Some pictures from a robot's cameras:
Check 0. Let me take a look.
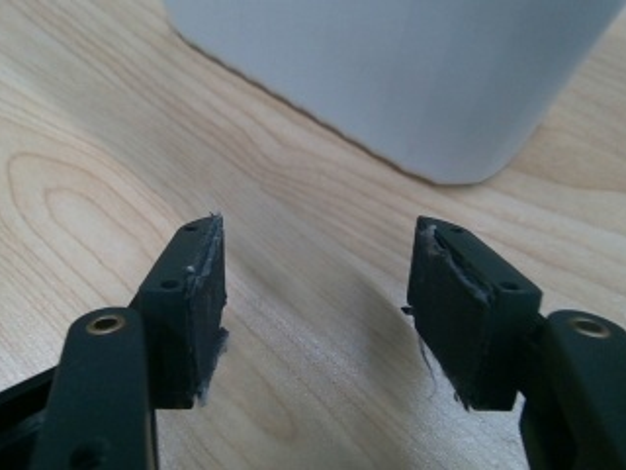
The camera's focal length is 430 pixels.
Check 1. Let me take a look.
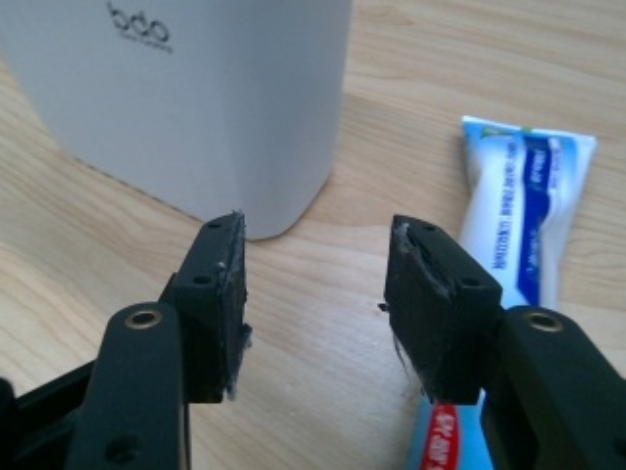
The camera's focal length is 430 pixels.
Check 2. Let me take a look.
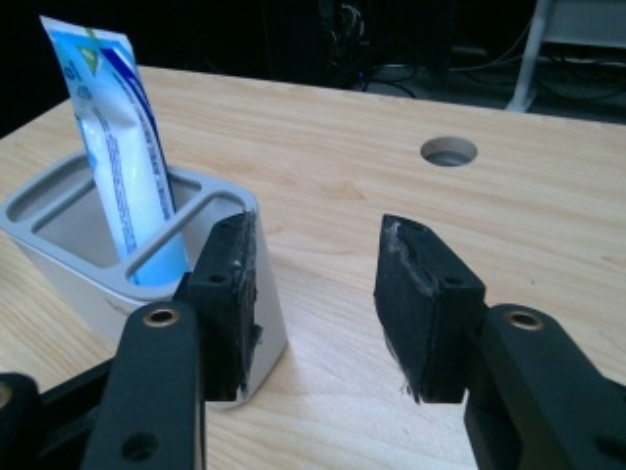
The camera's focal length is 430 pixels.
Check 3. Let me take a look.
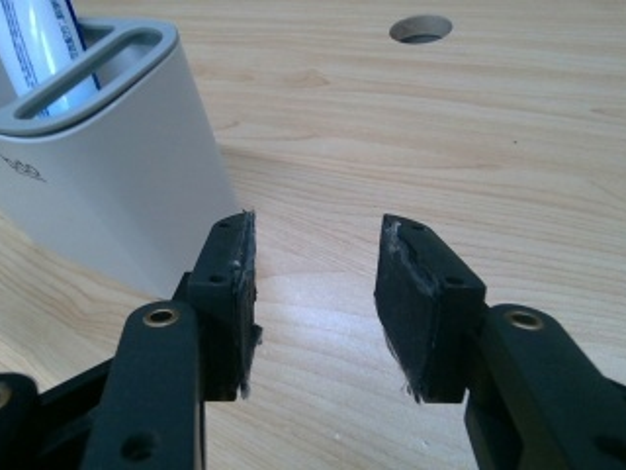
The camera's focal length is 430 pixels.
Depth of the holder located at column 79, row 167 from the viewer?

142 millimeters.

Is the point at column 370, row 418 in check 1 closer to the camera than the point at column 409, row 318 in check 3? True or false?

False.

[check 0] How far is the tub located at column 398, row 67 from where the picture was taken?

110 millimeters.

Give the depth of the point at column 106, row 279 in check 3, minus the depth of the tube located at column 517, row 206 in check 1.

78 millimeters.

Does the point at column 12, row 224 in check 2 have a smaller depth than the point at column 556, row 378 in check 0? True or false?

False.

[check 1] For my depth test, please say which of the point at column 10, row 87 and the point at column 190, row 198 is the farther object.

The point at column 10, row 87.

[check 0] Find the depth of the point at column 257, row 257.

121 millimeters.

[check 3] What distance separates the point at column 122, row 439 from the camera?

47 millimeters.

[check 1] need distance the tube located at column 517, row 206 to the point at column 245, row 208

100 millimeters.

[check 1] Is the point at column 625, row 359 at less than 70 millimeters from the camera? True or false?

False.

